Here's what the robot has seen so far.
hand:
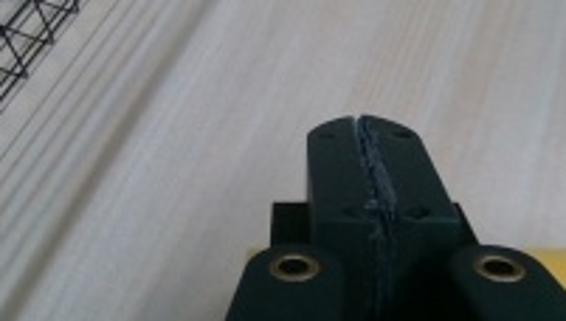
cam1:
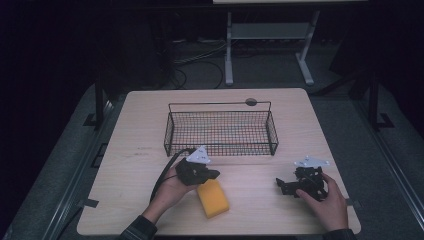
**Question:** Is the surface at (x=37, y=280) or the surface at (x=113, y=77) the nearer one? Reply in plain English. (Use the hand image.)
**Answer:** Of the surface at (x=37, y=280) and the surface at (x=113, y=77), the one in front from the camera's view is the surface at (x=37, y=280).

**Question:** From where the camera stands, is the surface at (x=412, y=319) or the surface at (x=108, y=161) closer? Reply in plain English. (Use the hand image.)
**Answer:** Between the surface at (x=108, y=161) and the surface at (x=412, y=319), the nearer to the camera turns out to be the surface at (x=412, y=319).

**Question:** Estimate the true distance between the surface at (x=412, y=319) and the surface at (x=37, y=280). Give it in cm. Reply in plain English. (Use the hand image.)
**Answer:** The real-world distance between the surface at (x=412, y=319) and the surface at (x=37, y=280) is approximately 11.0 cm.

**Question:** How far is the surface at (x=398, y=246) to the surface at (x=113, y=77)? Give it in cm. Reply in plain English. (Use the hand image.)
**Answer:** The distance from the surface at (x=398, y=246) to the surface at (x=113, y=77) is 12.8 cm.

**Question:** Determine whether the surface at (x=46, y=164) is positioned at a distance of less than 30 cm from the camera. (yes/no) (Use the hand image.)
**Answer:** yes

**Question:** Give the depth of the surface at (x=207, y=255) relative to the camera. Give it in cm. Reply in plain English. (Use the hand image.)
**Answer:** Measured from the camera, the surface at (x=207, y=255) is 16.1 cm away.

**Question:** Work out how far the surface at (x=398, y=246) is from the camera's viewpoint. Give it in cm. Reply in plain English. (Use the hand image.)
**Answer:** The surface at (x=398, y=246) lies at roughly 7.8 cm from the camera.

